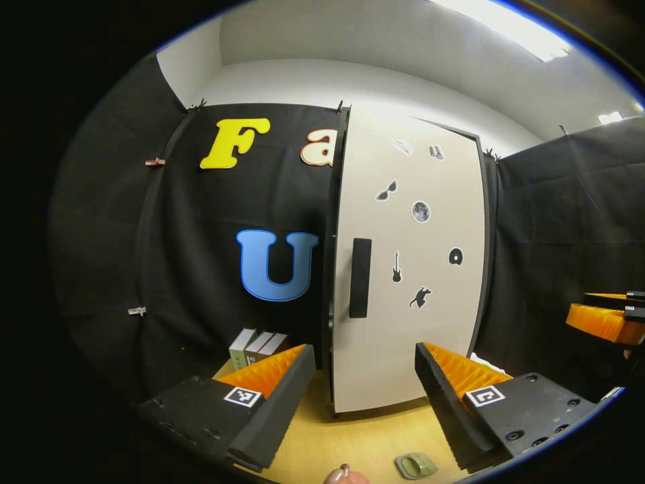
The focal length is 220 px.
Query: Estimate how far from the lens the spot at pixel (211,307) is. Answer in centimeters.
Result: 75.0
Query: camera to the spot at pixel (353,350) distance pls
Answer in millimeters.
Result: 356
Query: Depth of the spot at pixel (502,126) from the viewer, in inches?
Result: 44.2
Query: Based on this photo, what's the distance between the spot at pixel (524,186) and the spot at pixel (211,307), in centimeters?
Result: 165.8
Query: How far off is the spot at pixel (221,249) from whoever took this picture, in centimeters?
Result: 78.6
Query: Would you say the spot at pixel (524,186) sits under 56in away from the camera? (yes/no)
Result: Yes.
